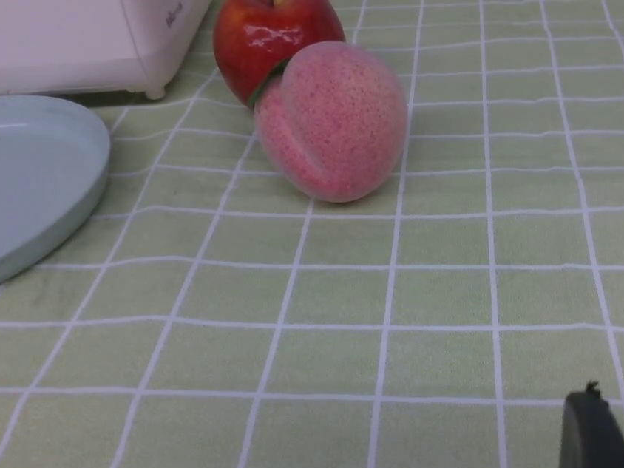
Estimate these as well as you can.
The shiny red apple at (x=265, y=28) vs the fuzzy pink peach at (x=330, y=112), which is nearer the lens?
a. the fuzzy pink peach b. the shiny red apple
a
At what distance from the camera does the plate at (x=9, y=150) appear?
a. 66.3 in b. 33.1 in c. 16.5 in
c
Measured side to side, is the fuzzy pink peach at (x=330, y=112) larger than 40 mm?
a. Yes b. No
a
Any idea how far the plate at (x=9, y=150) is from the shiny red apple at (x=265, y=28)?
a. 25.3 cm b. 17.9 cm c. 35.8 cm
b
